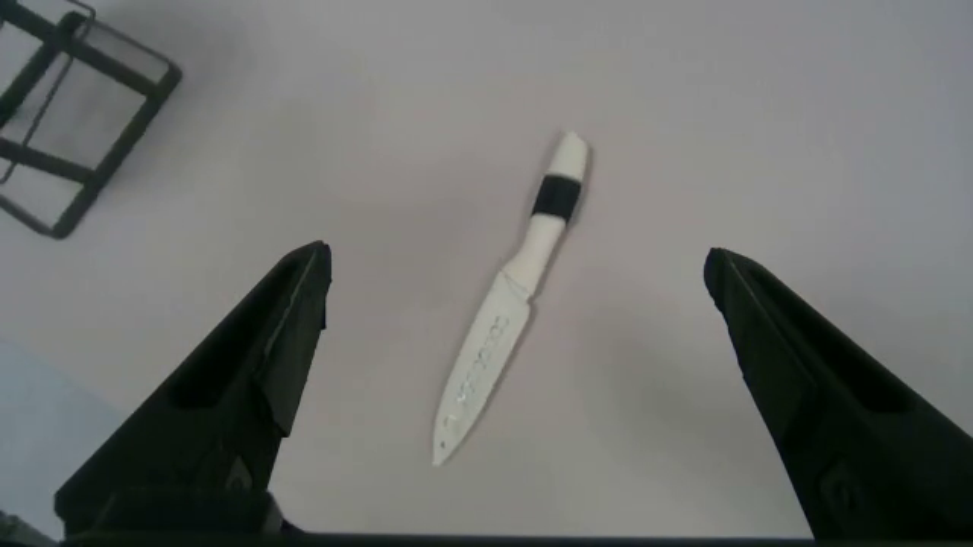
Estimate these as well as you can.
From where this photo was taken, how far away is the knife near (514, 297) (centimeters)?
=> 30.8 centimeters
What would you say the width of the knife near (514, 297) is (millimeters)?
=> 30 millimeters
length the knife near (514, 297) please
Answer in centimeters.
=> 22.3 centimeters
